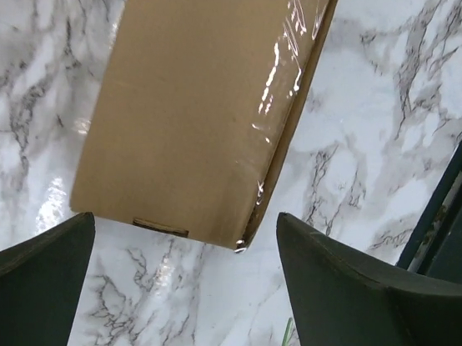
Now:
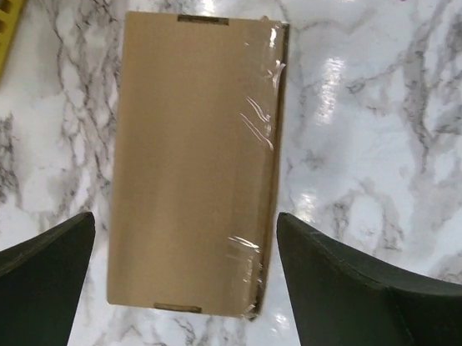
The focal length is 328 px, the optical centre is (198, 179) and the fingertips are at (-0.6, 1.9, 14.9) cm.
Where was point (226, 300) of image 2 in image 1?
[218, 227]
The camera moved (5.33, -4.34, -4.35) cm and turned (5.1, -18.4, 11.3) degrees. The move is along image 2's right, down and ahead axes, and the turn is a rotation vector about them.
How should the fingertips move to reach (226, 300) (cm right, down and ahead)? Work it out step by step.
Match in image 1: (218, 227)
Lens distortion: small
With the camera's turn undone = (218, 227) rotated by (-5.1, 18.4, -11.3) degrees = (344, 246)
Parallax in x = 344 - 226 = 118 px
Pixels from centre = 344 - 198 = 146 px
Depth = (focal length × move right - pixels from centre × move ahead) / parallax = (328 × 5.33 - 146 × (-4.35)) / 118 = (1748.24 - (-635.1)) / 118 = 2383.34 / 118 = 20.2 cm
Right of the camera = (x - centre x) × depth / focal length = (226 - 198) × 20.2 / 328 = 1.7 cm
Down from the camera = (y - centre y) × depth / focal length = (300 - 179) × 20.2 / 328 = 7.5 cm
Offset = (right, down, depth) - fingertips = (1.7, 7.5, 20.2) - (-0.6, 1.9, 14.9) = (2.3, 5.6, 5.3) cm
Between the fingers? no
